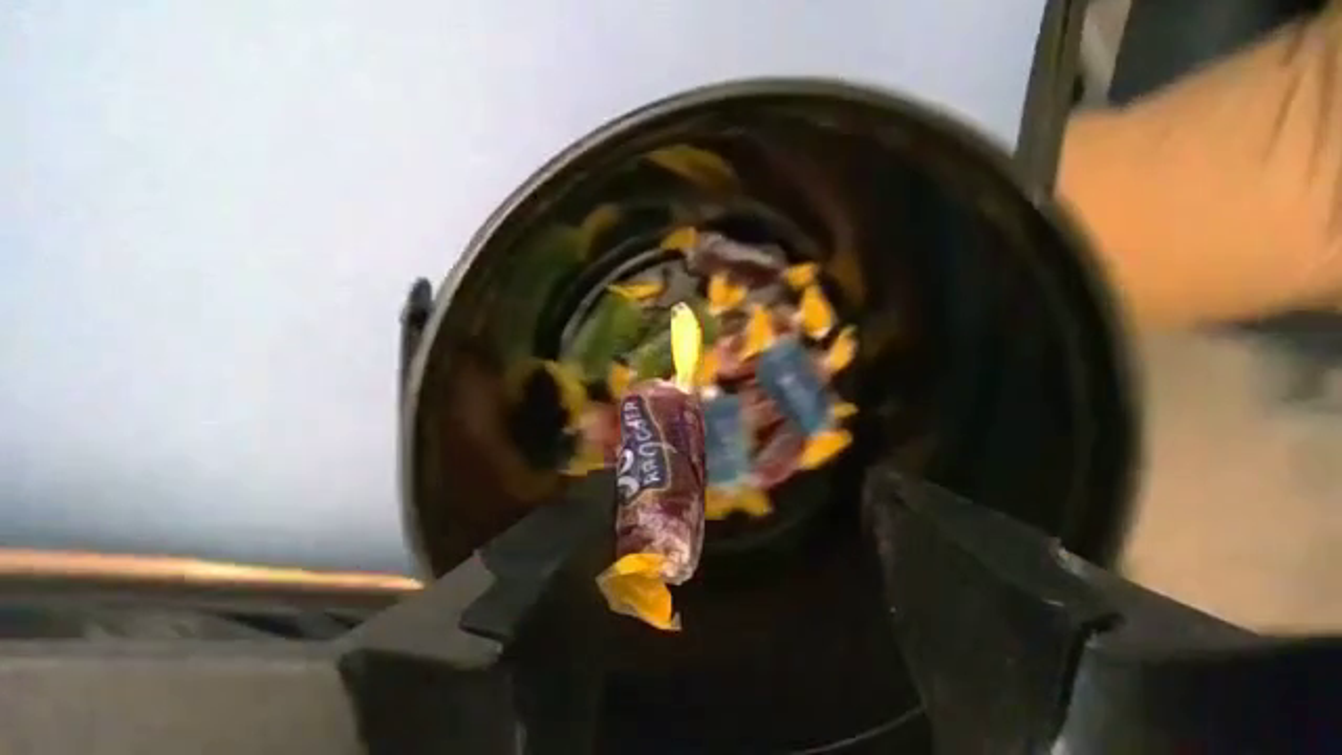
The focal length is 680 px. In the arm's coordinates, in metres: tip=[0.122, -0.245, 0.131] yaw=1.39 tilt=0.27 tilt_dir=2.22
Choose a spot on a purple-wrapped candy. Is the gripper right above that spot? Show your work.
Purple-wrapped candy: pixel (655, 487)
Where the gripper would land: (643, 388)
Gap right in the image ≈ -0.014 m
Gap up in the image ≈ 0.006 m (as if seen from straight overhead; perspective puts the point's pixel below the landing spot)
Image right, in the arm's axes = (cos(yaw), sin(yaw)) = (cos(1.39), sin(1.39)) = (0.180, 0.984)
Image up, in the arm's axes = (-sin(yaw), cos(yaw)) = (-0.984, 0.180)
Move = gap right · image right + gap up · image up = -0.014 · (0.180, 0.984) + 0.006 · (-0.984, 0.180) = (-0.008, -0.013) m
Goal = tip + move = (0.122, -0.245) + (-0.008, -0.013) = (0.114, -0.258) m
Distance to move = √((-0.008)² + (-0.013)²) = 0.015 m
Lined up (within 0.02 m)? 0.015 < 0.02, so yes
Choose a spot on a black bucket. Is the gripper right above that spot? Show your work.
Black bucket: pixel (1007, 378)
Where the gripper would land: (643, 388)
Gap right in the image ≈ 0.087 m
Gap up in the image ≈ 0.010 m
Image right, in the arm's axes = (cos(yaw), sin(yaw)) = (cos(1.39), sin(1.39)) = (0.180, 0.984)
Image up, in the arm's axes = (-sin(yaw), cos(yaw)) = (-0.984, 0.180)
Move = gap right · image right + gap up · image up = 0.087 · (0.180, 0.984) + 0.010 · (-0.984, 0.180) = (0.006, 0.087) m
Goal = tip + move = (0.122, -0.245) + (0.006, 0.087) = (0.128, -0.158) m
Distance to move = √(0.006² + 0.087²) = 0.087 m
Lined up (within 0.02 m)? 0.087 ≥ 0.02, so no
